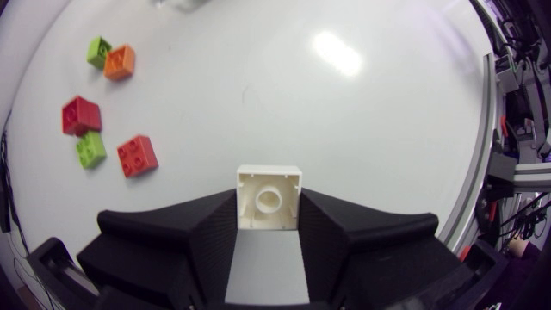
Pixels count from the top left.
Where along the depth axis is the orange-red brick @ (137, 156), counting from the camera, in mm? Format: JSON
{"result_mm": 143}
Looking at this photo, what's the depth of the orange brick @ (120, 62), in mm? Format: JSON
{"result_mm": 154}
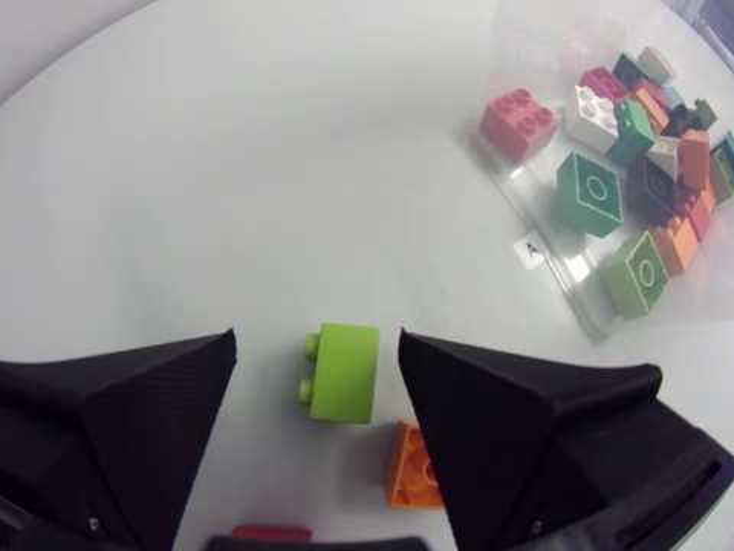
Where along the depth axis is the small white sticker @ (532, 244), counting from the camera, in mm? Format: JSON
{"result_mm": 157}
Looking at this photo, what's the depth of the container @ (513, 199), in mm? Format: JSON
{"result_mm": 164}
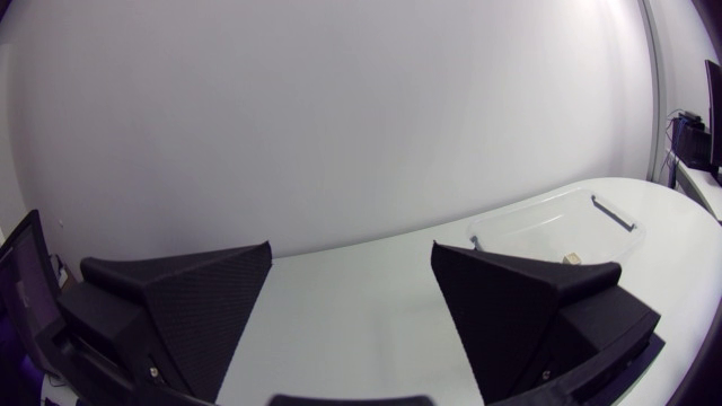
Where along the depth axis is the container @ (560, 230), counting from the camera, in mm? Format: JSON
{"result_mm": 356}
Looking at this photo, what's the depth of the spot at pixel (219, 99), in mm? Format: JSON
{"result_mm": 547}
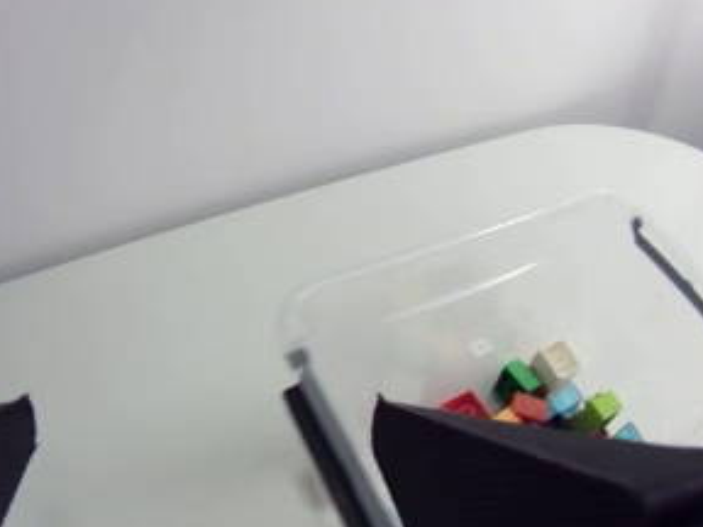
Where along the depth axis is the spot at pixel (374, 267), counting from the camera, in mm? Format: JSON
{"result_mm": 297}
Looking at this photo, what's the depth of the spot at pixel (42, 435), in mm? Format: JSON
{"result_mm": 369}
